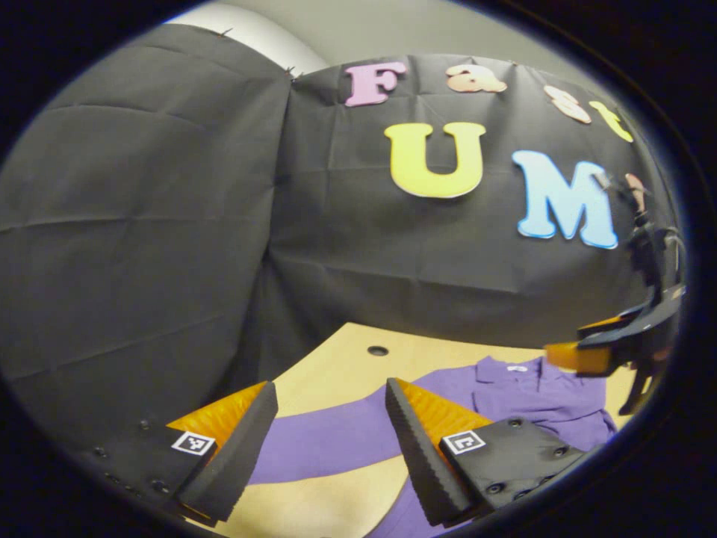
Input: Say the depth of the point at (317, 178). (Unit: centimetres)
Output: 88.2 centimeters
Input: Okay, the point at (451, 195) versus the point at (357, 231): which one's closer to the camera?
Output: The point at (451, 195)
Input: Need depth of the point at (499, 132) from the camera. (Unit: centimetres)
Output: 56.0 centimeters
